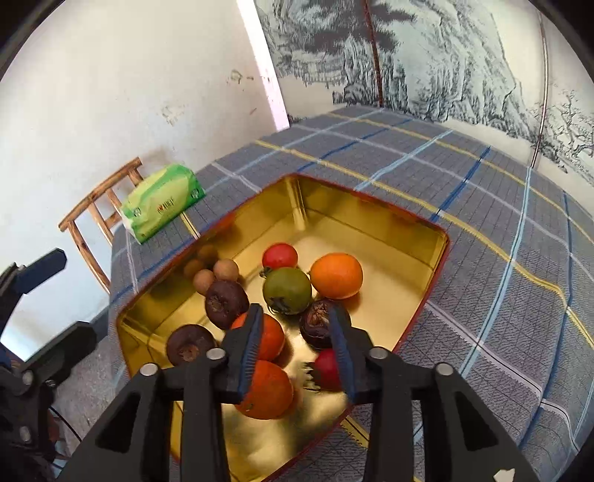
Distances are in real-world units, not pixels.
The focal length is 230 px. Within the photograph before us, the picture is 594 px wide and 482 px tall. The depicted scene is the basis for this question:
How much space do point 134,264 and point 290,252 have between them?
243 millimetres

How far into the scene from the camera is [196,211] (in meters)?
0.32

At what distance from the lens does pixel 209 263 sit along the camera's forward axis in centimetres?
21.4

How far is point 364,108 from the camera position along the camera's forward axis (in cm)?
53.9

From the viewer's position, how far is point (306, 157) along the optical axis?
36.6cm

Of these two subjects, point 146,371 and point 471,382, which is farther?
point 471,382

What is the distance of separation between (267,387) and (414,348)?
10.8 cm

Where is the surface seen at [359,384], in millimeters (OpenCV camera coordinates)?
(22, 47, 68)

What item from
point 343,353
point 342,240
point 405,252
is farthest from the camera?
point 342,240

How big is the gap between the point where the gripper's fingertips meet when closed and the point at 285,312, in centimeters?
3.8

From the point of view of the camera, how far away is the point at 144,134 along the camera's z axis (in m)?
0.67

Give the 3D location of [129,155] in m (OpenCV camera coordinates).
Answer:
(-0.663, -0.382, 0.670)

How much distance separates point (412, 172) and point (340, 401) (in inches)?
11.79

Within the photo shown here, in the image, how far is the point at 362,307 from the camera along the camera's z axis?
17.5 cm

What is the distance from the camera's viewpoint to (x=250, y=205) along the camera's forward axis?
22.0cm

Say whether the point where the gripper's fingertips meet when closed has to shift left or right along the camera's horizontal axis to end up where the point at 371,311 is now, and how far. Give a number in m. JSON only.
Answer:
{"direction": "right", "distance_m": 0.059}

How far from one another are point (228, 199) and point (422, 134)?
1.307ft

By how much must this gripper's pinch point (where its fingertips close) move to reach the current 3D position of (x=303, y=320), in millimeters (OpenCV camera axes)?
(5, 13, 29)

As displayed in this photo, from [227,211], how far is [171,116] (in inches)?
29.49

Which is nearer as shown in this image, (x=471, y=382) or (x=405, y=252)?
(x=471, y=382)

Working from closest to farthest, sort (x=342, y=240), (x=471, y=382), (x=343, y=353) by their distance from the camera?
(x=343, y=353)
(x=471, y=382)
(x=342, y=240)

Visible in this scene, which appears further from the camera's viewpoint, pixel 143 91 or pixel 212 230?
pixel 143 91

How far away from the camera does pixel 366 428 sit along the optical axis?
11.2 centimetres

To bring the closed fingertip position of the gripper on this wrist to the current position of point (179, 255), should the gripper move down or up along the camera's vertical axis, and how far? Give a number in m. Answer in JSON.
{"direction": "up", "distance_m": 0.033}

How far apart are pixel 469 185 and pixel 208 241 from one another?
34.5 centimetres

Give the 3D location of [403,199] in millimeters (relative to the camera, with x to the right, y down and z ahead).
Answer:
(131, -63, 250)

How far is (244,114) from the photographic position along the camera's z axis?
0.89 meters
